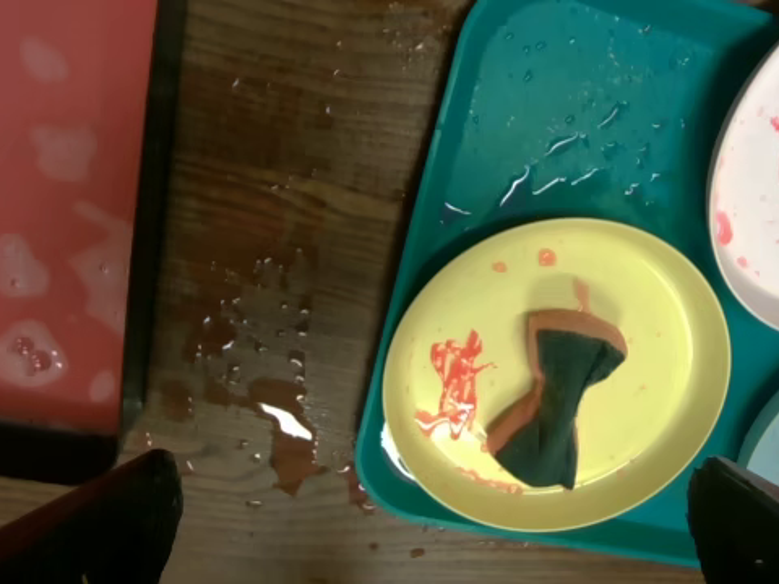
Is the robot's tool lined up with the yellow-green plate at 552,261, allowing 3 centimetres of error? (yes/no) no
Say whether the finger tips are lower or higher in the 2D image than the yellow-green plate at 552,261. lower
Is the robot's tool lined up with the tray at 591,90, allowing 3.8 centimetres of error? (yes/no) no
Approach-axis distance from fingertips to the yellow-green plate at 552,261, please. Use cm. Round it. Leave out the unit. 18
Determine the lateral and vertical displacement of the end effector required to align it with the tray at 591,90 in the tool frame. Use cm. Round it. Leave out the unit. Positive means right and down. (7, -5)
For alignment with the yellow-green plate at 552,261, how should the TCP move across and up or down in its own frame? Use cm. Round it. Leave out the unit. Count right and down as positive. (6, 3)
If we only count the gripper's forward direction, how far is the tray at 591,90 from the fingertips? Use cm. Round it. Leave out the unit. 20
